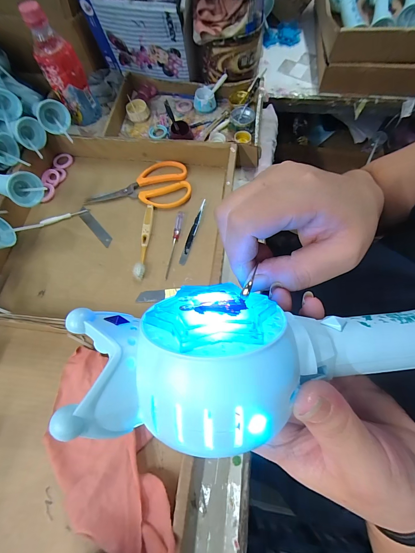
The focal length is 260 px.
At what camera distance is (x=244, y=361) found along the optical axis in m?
0.094

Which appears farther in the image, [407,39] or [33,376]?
[407,39]

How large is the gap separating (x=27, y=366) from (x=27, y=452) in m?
0.105

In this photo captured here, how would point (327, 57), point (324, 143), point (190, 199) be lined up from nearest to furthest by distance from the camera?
1. point (190, 199)
2. point (327, 57)
3. point (324, 143)

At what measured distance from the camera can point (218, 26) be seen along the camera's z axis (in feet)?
1.446

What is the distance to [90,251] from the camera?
1.439 ft

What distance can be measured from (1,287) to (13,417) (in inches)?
7.70

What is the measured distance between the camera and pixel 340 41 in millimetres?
477

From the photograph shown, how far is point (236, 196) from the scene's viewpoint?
0.475 ft

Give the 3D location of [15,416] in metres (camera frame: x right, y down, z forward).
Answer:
(-0.253, 0.183, 0.357)

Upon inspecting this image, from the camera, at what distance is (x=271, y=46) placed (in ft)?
2.052

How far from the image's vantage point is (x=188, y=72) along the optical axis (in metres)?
0.509

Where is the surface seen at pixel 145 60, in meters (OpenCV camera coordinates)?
(-0.121, -0.425, 0.499)

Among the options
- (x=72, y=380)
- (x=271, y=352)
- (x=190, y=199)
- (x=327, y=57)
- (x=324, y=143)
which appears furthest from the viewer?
(x=324, y=143)

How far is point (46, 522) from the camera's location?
315 mm

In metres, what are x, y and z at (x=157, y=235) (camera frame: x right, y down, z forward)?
(-0.085, -0.071, 0.443)

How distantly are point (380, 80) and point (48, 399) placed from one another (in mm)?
827

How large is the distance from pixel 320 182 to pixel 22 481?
0.454m

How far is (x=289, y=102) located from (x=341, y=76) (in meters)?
0.109

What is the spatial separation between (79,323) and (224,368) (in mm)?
66

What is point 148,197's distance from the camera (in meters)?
0.464

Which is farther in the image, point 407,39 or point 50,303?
point 407,39

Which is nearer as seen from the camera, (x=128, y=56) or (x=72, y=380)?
(x=72, y=380)
